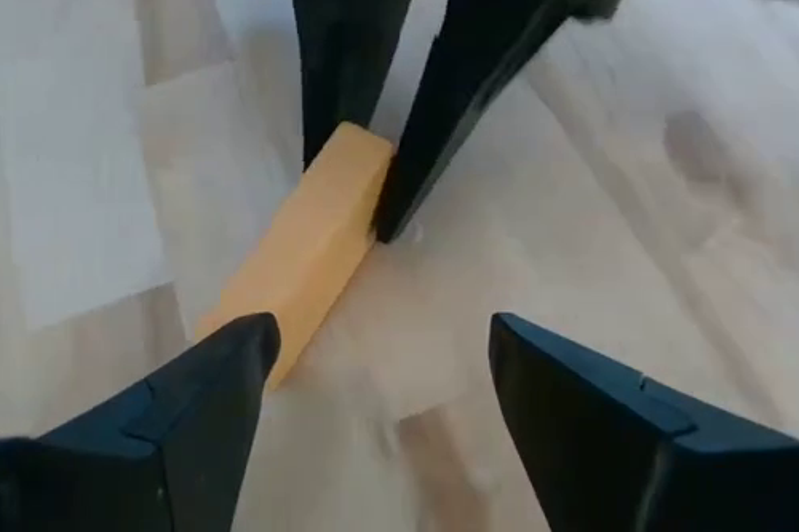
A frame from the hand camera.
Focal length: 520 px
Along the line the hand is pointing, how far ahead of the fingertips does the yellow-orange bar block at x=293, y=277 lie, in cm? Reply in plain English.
To be level with the yellow-orange bar block at x=293, y=277, the gripper must still advance 0.9 cm.

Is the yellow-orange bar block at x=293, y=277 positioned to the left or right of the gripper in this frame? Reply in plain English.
To reach the yellow-orange bar block at x=293, y=277, the hand has to go left.

